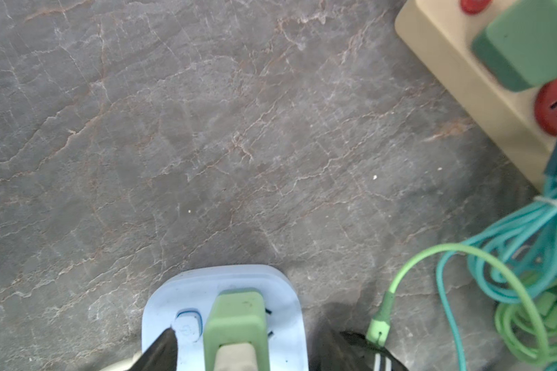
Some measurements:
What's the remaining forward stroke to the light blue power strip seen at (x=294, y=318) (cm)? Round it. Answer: 3 centimetres
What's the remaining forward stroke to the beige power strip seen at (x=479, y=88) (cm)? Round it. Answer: 10 centimetres
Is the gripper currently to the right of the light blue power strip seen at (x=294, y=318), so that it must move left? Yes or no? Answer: no
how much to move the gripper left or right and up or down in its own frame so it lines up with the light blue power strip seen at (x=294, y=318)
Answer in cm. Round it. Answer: 3 centimetres to the right / 3 centimetres down
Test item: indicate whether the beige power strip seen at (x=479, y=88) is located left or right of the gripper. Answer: right
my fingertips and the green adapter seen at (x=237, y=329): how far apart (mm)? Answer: 6 millimetres
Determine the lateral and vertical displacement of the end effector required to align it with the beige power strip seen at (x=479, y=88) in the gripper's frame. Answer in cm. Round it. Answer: 15 centimetres to the right / 9 centimetres up
